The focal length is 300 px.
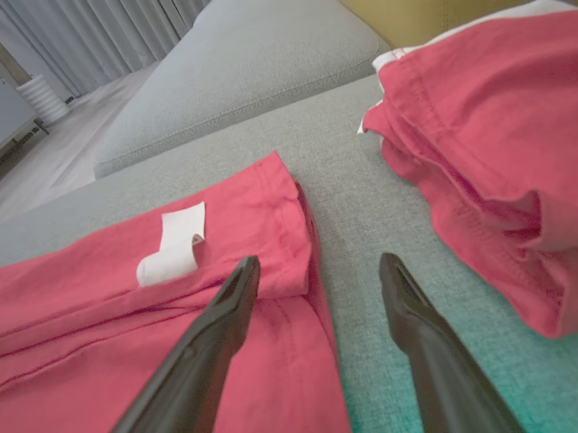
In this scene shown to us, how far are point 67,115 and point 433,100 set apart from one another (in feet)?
11.556

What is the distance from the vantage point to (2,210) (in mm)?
1663

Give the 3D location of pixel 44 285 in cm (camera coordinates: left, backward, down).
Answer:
(13.1, -16.4, 3.7)

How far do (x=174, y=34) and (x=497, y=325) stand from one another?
3.724 m

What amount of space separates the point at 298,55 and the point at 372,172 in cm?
37.7

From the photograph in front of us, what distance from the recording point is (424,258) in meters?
0.119

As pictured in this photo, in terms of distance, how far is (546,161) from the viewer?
93 millimetres

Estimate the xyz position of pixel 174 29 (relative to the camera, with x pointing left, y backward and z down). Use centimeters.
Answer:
(110.7, -308.6, -182.1)

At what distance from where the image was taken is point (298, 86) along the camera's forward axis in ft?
1.462

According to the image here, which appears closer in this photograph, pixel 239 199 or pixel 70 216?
pixel 239 199

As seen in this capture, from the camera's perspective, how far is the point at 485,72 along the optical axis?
125 mm

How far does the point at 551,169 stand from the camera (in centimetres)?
9.0

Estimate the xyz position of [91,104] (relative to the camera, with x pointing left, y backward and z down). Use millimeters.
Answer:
(1739, -2815, -990)

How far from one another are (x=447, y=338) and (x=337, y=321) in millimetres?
52

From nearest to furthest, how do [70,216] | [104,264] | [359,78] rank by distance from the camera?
[104,264]
[70,216]
[359,78]

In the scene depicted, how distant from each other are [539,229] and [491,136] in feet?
0.139

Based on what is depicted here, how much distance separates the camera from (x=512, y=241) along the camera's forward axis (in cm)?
9.2

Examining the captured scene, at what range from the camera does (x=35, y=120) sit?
2.562m

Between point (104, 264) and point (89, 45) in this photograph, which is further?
point (89, 45)

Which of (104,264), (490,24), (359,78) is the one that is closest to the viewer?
(490,24)

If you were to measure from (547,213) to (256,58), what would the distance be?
1.739 ft

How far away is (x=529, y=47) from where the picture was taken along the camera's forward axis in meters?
0.125

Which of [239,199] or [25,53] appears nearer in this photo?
[239,199]
